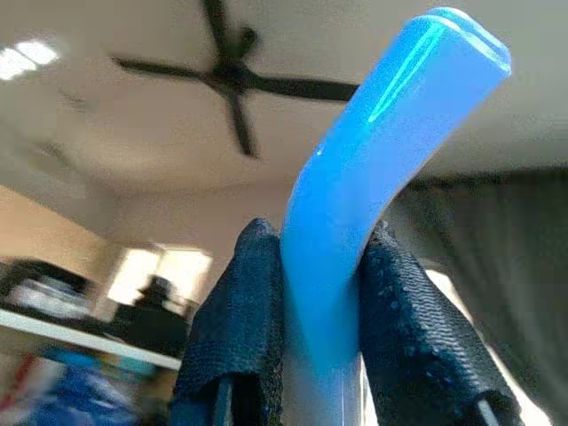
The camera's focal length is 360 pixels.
From the look of it, point (387, 167) is 7.7 centimetres from the camera.
Along the camera's viewing axis, point (360, 130) is 7.5 centimetres out.
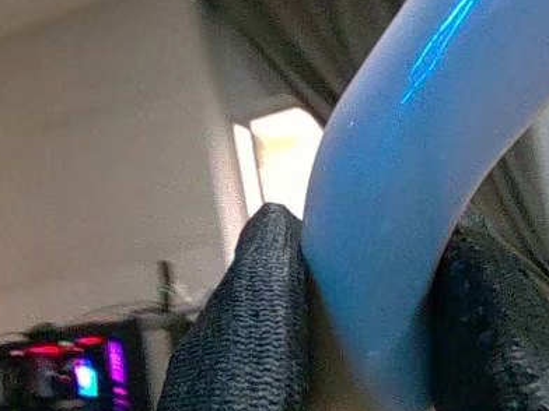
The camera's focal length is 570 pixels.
From the look of it, point (404, 263) is 7.5 centimetres from the camera.
Along the camera's viewing axis, point (318, 278) is 7.8 centimetres out.
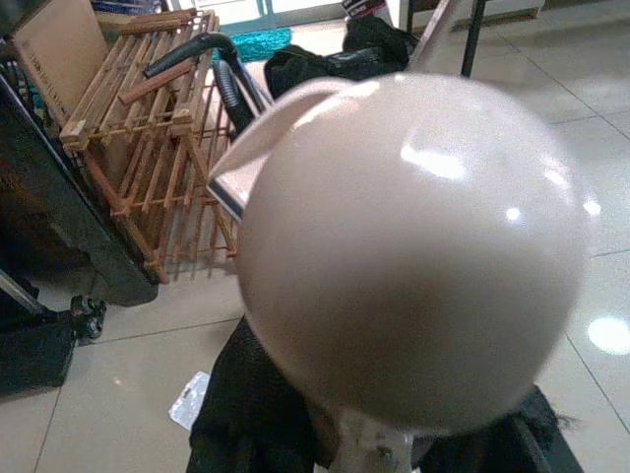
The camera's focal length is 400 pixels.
From the look of it, point (535, 429) is 6.4 centimetres from the camera.
Along the camera's viewing axis, point (76, 19) is 91.6 centimetres out.
